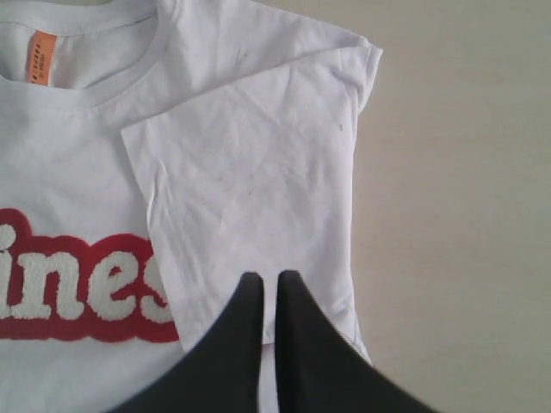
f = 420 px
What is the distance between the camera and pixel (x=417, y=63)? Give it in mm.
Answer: 302 mm from the camera.
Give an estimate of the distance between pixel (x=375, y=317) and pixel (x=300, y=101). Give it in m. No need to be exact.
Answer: approx 0.15 m
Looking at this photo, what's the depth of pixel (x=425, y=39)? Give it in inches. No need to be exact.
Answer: Roughly 12 in.
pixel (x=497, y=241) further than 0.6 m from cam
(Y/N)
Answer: N.
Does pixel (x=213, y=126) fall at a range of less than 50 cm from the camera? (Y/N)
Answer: Y.
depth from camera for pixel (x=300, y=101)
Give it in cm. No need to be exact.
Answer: Approximately 29 cm.
